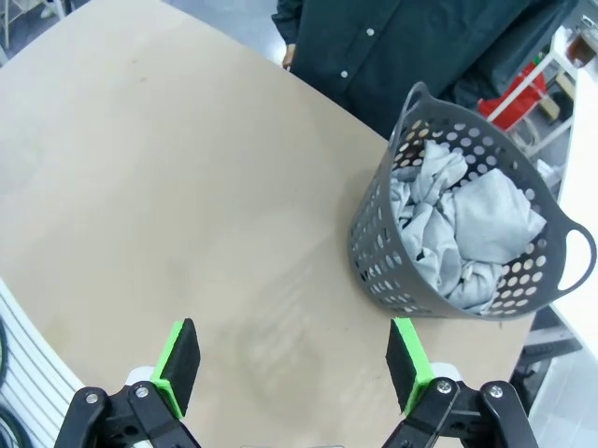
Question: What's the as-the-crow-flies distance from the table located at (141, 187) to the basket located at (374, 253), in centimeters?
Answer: Approximately 33.5 centimeters.

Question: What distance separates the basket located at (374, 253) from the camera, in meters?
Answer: Approximately 0.355 meters.

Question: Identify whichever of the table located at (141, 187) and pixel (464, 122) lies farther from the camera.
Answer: The table located at (141, 187).

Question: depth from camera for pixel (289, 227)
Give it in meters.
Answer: Approximately 0.475 meters.

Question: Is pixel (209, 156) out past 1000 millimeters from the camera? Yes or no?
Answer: No.

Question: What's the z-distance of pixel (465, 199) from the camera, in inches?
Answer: Approximately 14.9 inches.

